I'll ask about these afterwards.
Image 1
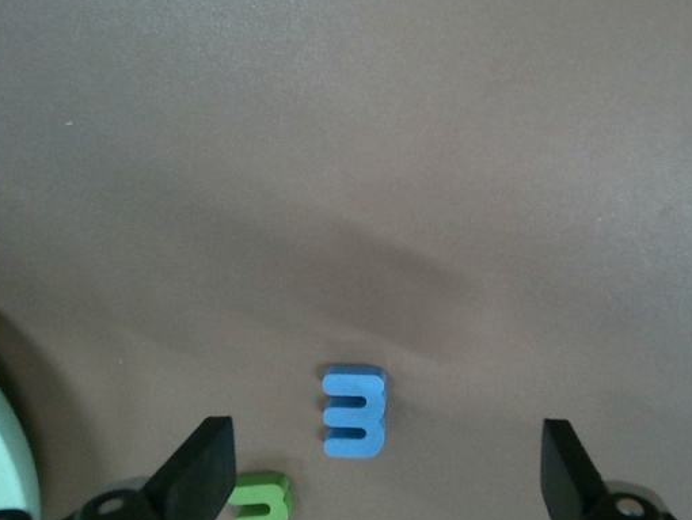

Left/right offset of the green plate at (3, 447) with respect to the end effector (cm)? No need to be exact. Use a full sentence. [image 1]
Measured sideways from the fingers, the position of the green plate at (3, 447) is 14 cm to the left.
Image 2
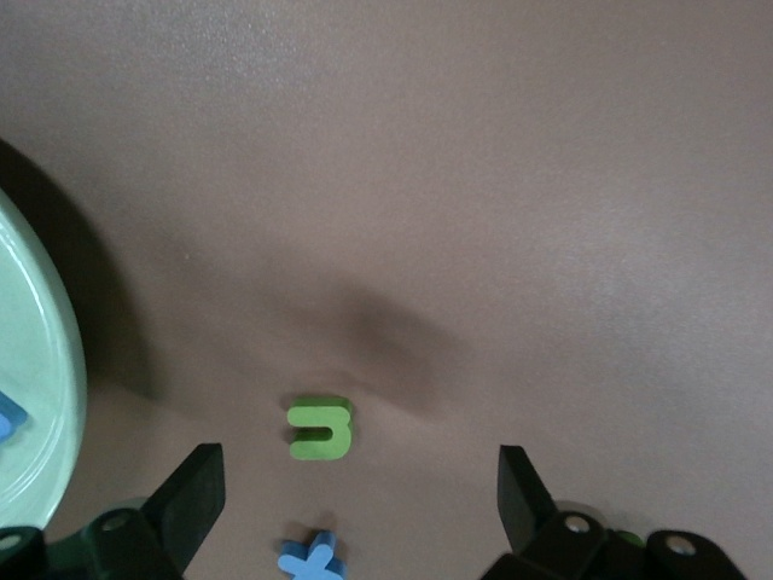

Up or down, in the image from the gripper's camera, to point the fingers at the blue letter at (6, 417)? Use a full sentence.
To point right at the blue letter at (6, 417), the image-frame shift for the gripper is up.
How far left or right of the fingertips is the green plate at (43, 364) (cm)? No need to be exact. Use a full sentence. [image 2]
Centering the tool tip on the green plate at (43, 364) calls for a sideways translation of 12 cm to the left.
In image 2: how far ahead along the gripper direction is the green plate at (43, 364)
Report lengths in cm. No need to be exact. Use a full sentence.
In the gripper's forward direction, the gap from the tips to the green plate at (43, 364) measures 1 cm.
